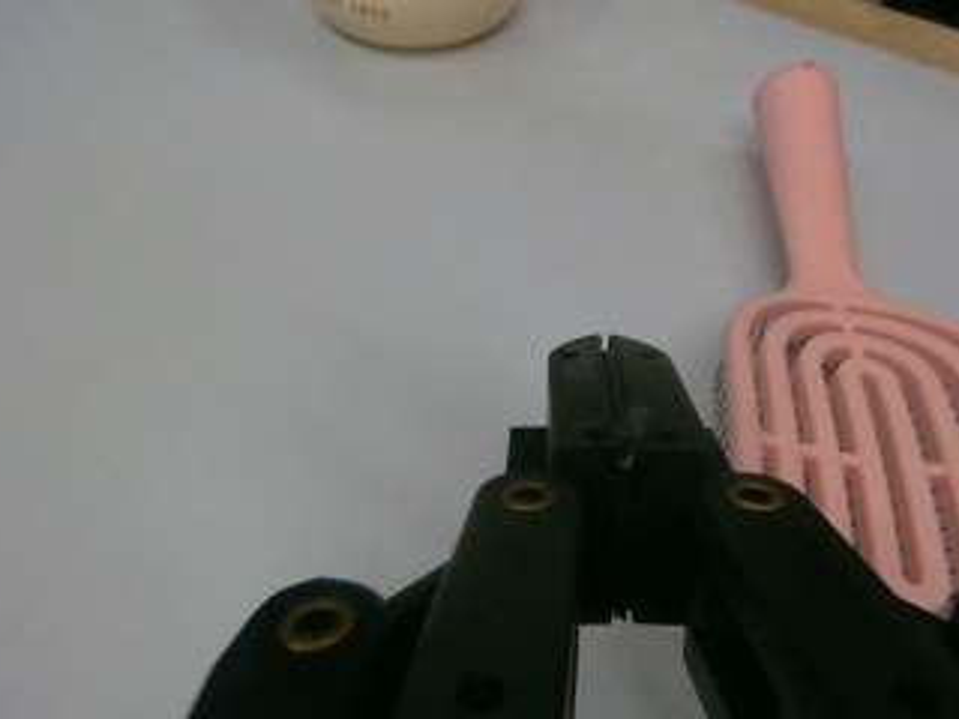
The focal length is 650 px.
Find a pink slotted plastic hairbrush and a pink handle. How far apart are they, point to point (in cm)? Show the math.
Pink slotted plastic hairbrush: at (882, 408), depth ≈ 15.6 cm
Pink handle: at (798, 97), depth ≈ 22.7 cm
Difference across the image ≈ 10.4 cm
Depth difference = 22.7 - 15.6 = 7.1 cm
Total distance = √(difference across the image² + depth difference²) = √(10.4² + 7.1²) = 12.6 cm
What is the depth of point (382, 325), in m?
0.203
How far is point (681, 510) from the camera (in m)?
0.079
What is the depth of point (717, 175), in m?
0.255
